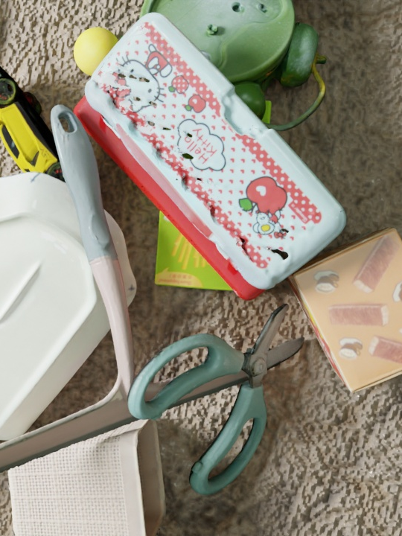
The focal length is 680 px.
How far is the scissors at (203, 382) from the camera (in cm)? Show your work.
Edge pixels: (145, 418), (285, 305)
True size across the line of sight ≈ 14.3 cm
Size in pixels = √((285 - 145)² + (418 - 305)²) = 180 px
Depth = focal length × true size / size in pixels = 680 × 14.3 / 180 = 54.0 cm
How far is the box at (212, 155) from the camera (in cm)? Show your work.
Edge pixels: (108, 52), (304, 264)
True size across the line of sight ≈ 21.2 cm
Size in pixels = √((304 - 108)² + (264 - 52)²) = 289 px
Depth = focal length × true size / size in pixels = 680 × 21.2 / 289 = 49.9 cm
